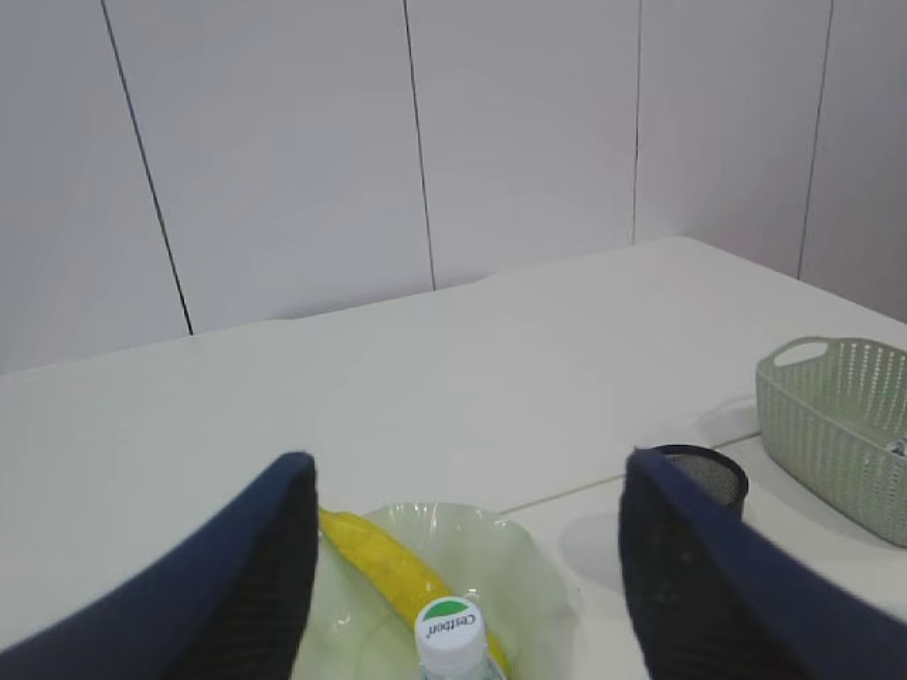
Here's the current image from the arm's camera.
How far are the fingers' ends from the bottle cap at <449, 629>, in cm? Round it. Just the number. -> 23
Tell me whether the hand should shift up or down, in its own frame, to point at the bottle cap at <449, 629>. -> down
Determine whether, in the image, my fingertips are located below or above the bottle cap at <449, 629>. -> above
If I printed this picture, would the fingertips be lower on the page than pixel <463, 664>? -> no
